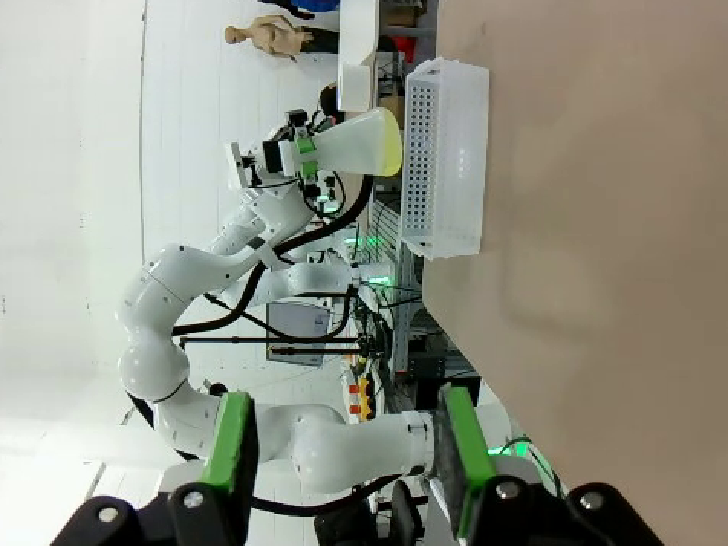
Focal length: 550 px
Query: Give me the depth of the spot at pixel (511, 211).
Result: 26.7 inches
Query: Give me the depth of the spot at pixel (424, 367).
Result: 82.5 inches
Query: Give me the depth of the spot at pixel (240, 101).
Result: 153.0 inches
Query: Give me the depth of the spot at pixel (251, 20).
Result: 147.5 inches
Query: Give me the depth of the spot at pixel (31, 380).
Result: 144.9 inches
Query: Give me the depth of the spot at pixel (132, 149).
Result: 147.7 inches
